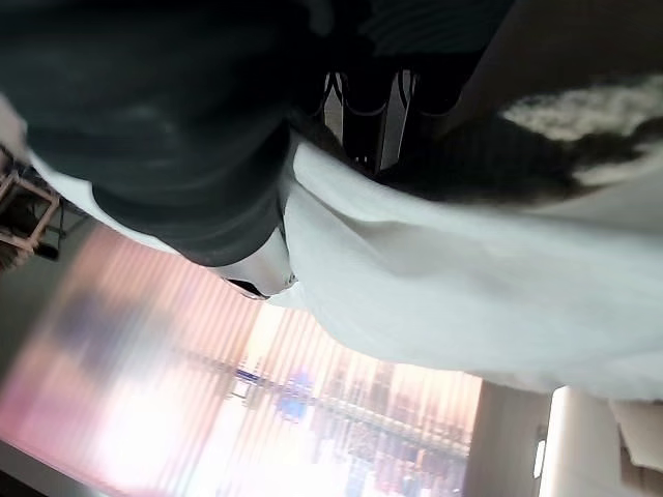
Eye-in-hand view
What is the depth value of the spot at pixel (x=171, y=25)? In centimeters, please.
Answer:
Around 9.4 cm.
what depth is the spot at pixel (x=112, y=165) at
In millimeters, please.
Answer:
Around 122 mm.
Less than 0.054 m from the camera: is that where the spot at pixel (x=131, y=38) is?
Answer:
No.
